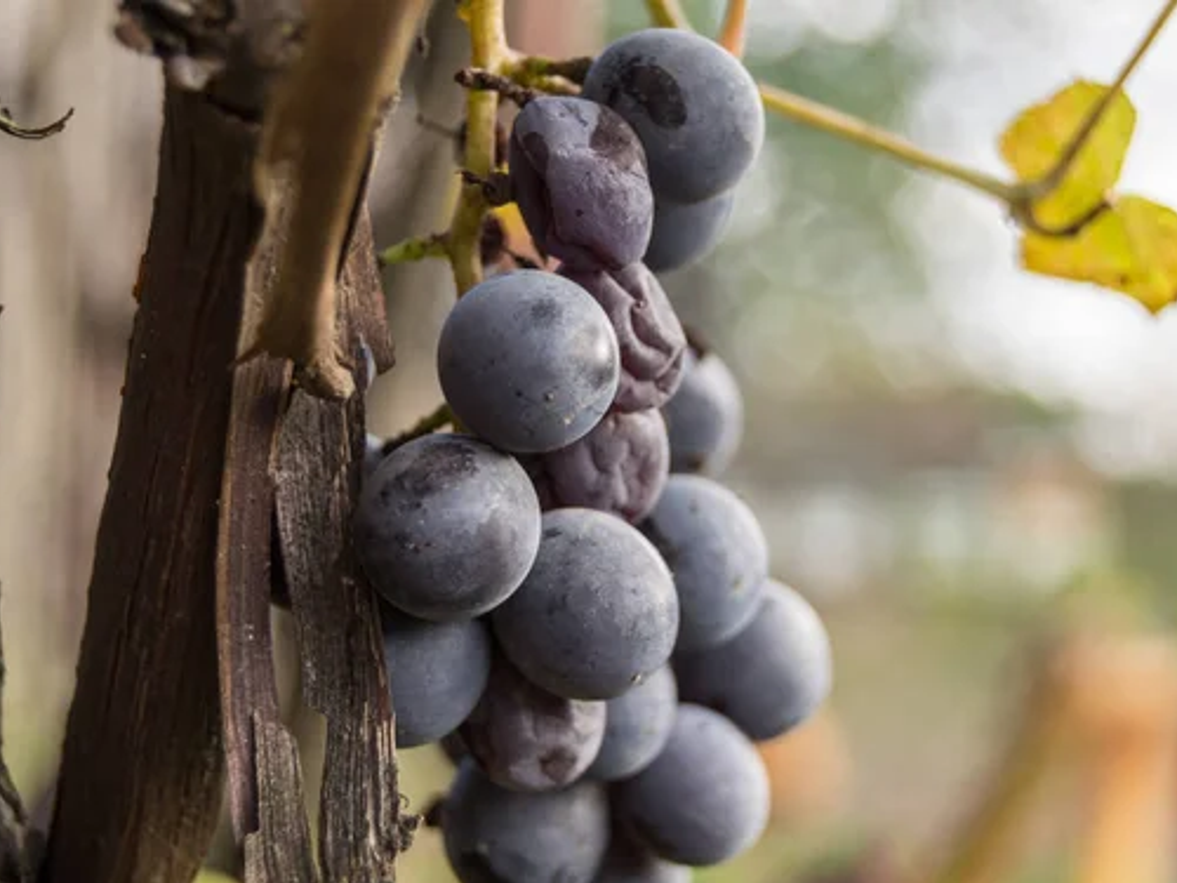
i need the depth for the single round grape @ (x=448, y=528)
Report lengths in cm.
Answer: 16.9
distance from the shriveled grape @ (x=580, y=182) to the single round grape @ (x=448, y=528), in cm?
Answer: 3.2
Tell me the distance from the viewpoint to the yellow leaf @ (x=1124, y=253). Report lengths in cm.
Answer: 23.5
Could you estimate how far the blue-grey grape @ (x=528, y=361) is from the camera, in cm?
Answer: 17.1
Estimate how far from the lens the shriveled grape @ (x=580, y=182) is. Report lengths in cm.
Answer: 17.6
i need the depth for the spot at (x=231, y=69)
Report lengths in cm.
Answer: 14.5
